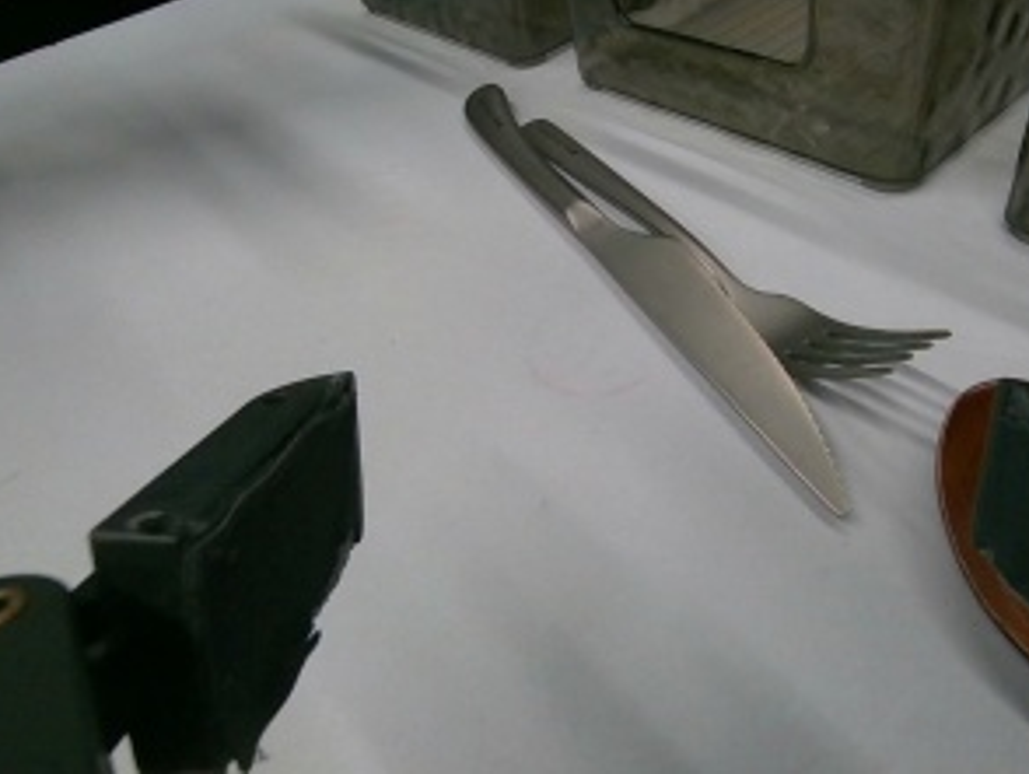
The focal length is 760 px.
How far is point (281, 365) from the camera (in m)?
0.219
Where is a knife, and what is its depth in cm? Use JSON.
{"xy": [649, 264], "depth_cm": 21.5}
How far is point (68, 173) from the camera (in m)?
0.339
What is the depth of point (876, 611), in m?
0.140
